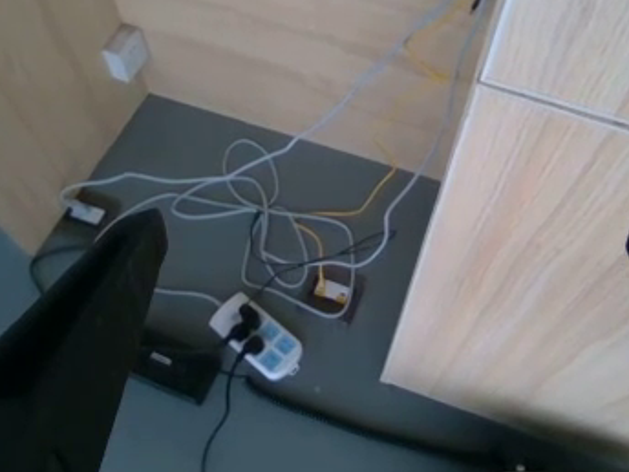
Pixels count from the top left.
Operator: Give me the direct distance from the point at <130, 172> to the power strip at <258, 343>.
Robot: They're about 42.8 cm apart.
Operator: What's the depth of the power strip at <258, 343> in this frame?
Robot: 101.9 cm from the camera.
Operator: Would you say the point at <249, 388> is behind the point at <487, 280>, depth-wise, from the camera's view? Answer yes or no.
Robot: Yes.
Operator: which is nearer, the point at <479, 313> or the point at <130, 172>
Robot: Pretty sure it's the point at <479, 313>.
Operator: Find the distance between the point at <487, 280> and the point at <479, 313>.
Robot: It comes to 7.3 cm.
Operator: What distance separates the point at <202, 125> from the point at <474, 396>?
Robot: Straight line: 74.3 cm.
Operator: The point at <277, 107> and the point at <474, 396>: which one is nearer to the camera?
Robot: That would be the point at <474, 396>.
